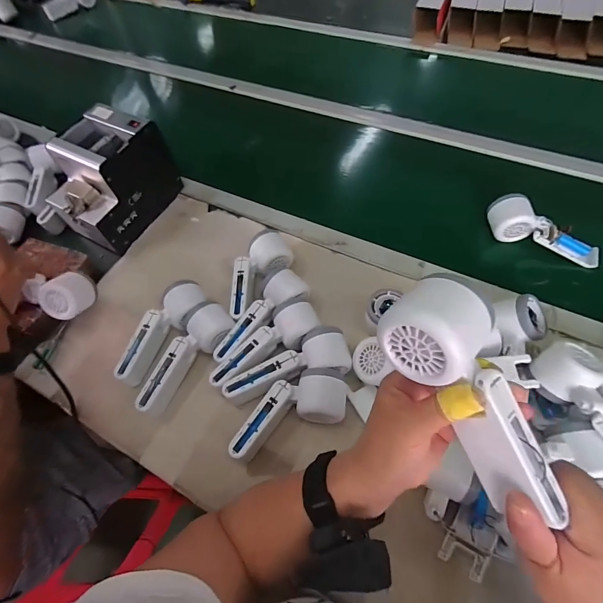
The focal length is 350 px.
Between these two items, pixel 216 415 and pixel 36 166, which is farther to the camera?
pixel 36 166

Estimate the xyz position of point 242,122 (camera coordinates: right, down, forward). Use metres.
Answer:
(-0.148, -0.438, 0.844)

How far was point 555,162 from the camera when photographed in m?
0.682

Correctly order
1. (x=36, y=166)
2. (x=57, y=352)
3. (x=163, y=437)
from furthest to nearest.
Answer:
(x=36, y=166) > (x=57, y=352) > (x=163, y=437)

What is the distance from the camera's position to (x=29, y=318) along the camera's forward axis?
478 millimetres

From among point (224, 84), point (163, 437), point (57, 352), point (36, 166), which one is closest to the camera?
point (163, 437)

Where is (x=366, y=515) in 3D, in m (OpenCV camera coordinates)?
(0.051, 0.172, 0.282)

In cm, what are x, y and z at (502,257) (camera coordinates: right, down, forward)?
(32.7, -7.2, 58.2)

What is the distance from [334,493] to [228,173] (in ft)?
2.514

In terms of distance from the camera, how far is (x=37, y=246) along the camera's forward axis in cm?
54.5

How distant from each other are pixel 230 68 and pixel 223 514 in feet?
5.655

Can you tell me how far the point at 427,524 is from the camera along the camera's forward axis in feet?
1.211

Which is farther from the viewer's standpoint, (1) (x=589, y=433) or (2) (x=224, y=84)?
(2) (x=224, y=84)

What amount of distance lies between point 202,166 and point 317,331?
23.51 inches

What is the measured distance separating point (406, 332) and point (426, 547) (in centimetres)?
27.8

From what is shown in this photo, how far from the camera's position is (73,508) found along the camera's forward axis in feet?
1.758

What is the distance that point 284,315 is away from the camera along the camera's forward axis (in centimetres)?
47.5

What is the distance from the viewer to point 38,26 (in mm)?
1057

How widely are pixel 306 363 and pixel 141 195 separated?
0.392 m

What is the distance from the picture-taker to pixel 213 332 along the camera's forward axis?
0.463 m

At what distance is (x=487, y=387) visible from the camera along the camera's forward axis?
0.720ft

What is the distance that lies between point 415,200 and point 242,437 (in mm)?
609

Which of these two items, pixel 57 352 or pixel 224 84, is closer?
pixel 57 352
